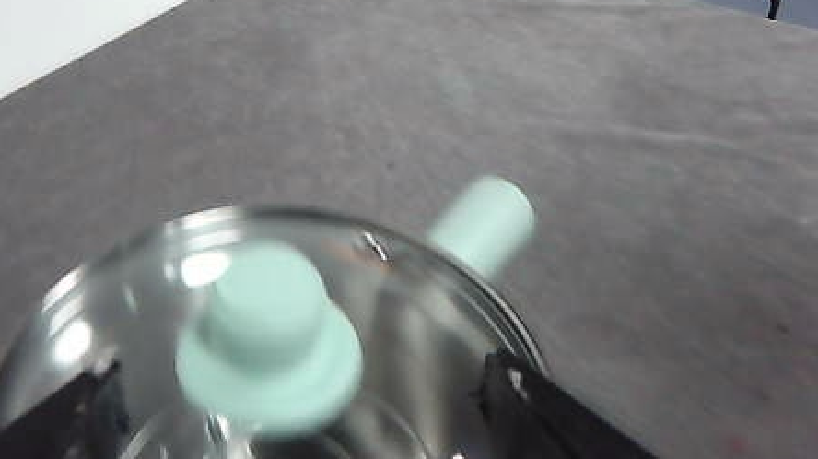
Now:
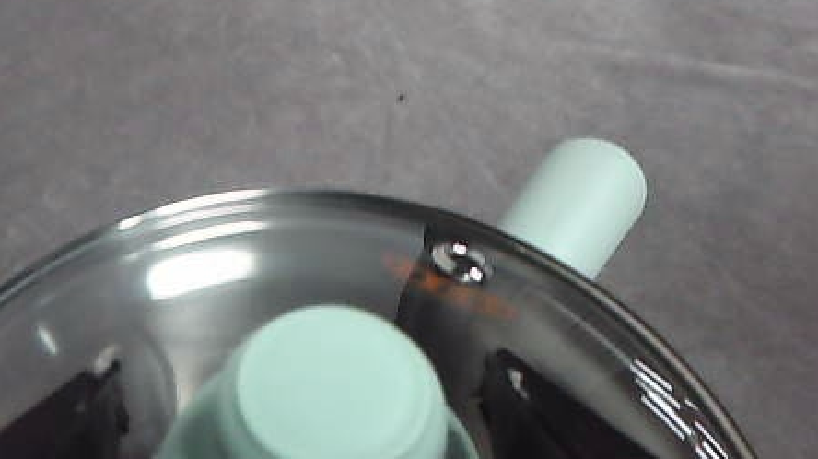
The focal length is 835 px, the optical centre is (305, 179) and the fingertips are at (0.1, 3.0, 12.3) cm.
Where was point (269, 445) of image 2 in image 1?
[234, 305]
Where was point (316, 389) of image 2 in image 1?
[260, 282]
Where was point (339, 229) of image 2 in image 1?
[299, 236]
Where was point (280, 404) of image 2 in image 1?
[241, 289]
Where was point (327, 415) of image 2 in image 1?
[264, 292]
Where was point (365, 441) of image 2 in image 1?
[283, 304]
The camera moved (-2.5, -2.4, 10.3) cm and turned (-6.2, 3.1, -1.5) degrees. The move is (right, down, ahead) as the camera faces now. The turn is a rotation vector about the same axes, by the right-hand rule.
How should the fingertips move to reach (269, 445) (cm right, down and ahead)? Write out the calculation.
Same point in image 1: (234, 305)
Lens distortion: small
With the camera's turn undone = (234, 305) rotated by (6.2, -3.1, 1.5) degrees = (187, 212)
Disparity in y = 212 − 445 = -233 px
Pixels from centre = 212 − 179 = 33 px
Depth = (focal length × move down − pixels from centre × move ahead) ÷ disparity = (835 × (-2.4) − 33 × 10.3) ÷ (-233) = (-2004 − 339.9) ÷ (-233) = -2343.9 ÷ (-233) = 10.1 cm
Right of the camera = (x − centre x) × depth ÷ focal length = (269 − 305) × 10.1 ÷ 835 = -0.4 cm
Down from the camera = (y − centre y) × depth ÷ focal length = (445 − 179) × 10.1 ÷ 835 = 3.2 cm
Offset = (right, down, depth) − fingertips = (-0.4, 3.2, 10.1) − (0.1, 3.0, 12.3) = (-0.5, 0.2, -2.2) cm
Between the fingers? yes
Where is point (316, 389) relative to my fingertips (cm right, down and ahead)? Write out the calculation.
Same point in image 1: (260, 282)
Lens distortion: small
With the camera's turn undone = (260, 282) rotated by (6.2, -3.1, 1.5) degrees = (213, 190)
Disparity in y = 190 − 389 = -199 px
Pixels from centre = 190 − 179 = 11 px
Depth = (focal length × move down − pixels from centre × move ahead) ÷ disparity = (835 × (-2.4) − 11 × 10.3) ÷ (-199) = (-2004 − 113.3) ÷ (-199) = -2117.3 ÷ (-199) = 10.6 cm
Right of the camera = (x − centre x) × depth ÷ focal length = (316 − 305) × 10.6 ÷ 835 = 0.1 cm
Down from the camera = (y − centre y) × depth ÷ focal length = (389 − 179) × 10.6 ÷ 835 = 2.7 cm
Offset = (right, down, depth) − fingertips = (0.1, 2.7, 10.6) − (0.1, 3.0, 12.3) = (0.0, -0.3, -1.7) cm
Between the fingers? yes
